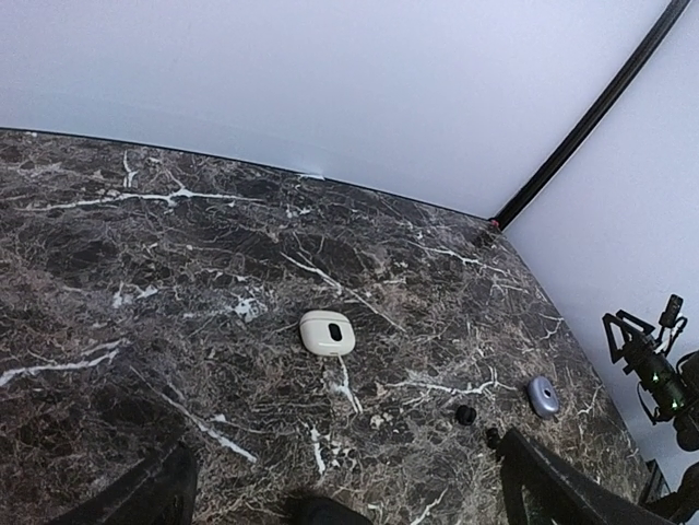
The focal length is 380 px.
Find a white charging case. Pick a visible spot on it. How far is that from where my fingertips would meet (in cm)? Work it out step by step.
Where the fingertips would meet: pixel (349, 463), depth ~ 9.2 cm
White charging case: pixel (326, 330), depth ~ 33.7 cm
Forward = object depth - fingertip depth = 33.7 - 9.2 = 24.5 cm
Right of the fingertips ~ -1.6 cm
Down from the fingertips ~ 0.6 cm
Straight-line distance = sqrt(forward**2 + right**2 + down**2) = sqrt(24.5**2 + (-1.6)**2 + 0.6**2) = 24.6 cm
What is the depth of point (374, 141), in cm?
59.9
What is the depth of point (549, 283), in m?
0.833
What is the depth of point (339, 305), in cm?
40.6
